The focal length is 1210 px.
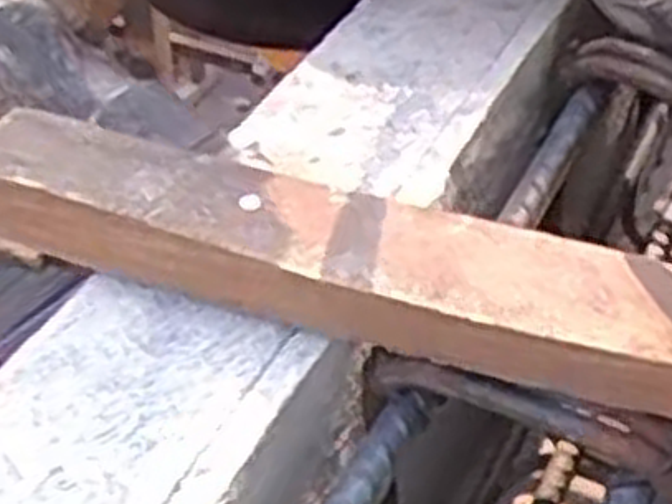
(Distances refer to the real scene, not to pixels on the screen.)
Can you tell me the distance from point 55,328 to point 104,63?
0.09 metres

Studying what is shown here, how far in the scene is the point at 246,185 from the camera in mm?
307

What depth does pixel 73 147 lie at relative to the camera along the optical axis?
12.61 inches

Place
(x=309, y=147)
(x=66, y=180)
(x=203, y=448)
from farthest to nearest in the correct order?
(x=309, y=147) > (x=66, y=180) > (x=203, y=448)

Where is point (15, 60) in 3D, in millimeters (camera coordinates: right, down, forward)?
(-88, -53, 345)

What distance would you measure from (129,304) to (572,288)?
4.32 inches

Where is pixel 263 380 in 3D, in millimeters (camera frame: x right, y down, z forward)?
(-17, 30, 288)

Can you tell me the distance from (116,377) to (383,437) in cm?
6.5

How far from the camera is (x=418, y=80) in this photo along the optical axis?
0.38 metres

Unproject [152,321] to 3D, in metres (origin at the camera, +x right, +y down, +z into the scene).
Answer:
(-0.044, 0.017, 0.304)

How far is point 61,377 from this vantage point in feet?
0.95

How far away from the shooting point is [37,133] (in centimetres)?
32.5

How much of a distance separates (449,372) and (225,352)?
2.13 inches

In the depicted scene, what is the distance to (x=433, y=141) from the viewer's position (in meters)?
0.35

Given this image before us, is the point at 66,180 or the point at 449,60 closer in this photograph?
the point at 66,180

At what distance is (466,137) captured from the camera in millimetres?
359

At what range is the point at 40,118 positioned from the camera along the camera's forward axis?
0.33 meters

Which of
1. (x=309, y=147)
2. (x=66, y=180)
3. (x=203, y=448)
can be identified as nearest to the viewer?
(x=203, y=448)

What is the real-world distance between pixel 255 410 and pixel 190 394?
16 mm

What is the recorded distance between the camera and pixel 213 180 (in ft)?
1.01

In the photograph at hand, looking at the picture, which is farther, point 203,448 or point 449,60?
point 449,60

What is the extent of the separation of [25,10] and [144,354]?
0.362 feet
